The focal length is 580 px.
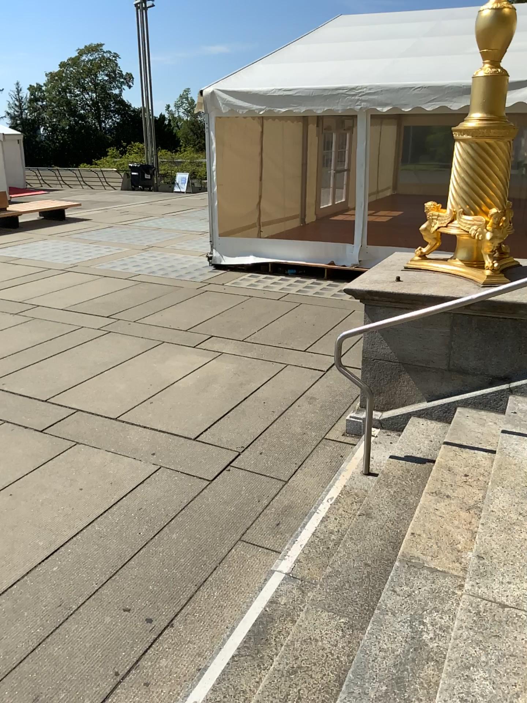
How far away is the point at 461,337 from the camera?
3.87 meters

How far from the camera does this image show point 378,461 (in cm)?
372

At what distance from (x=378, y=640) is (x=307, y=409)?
8.93 feet

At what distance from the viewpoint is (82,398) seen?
16.0ft

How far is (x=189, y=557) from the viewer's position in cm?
310

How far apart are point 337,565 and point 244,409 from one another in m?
2.12

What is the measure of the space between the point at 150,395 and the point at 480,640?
3453 millimetres

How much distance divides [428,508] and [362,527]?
0.34 m

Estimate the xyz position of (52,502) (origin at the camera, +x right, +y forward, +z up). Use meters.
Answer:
(-1.28, 3.55, -0.97)

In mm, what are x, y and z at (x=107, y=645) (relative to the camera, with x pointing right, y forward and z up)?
(-683, 2564, -1325)

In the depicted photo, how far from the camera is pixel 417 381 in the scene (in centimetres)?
409

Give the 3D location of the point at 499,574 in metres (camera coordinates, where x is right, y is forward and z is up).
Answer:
(0.88, 2.17, -0.86)

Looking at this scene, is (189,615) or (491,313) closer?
(189,615)

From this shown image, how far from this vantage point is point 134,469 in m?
3.94

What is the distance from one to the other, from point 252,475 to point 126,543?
97 centimetres

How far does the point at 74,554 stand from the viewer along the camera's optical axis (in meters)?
3.12

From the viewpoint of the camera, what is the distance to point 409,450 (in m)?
3.69

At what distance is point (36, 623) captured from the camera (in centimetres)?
268

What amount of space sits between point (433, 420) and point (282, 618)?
1.94 metres

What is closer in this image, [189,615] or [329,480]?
[189,615]
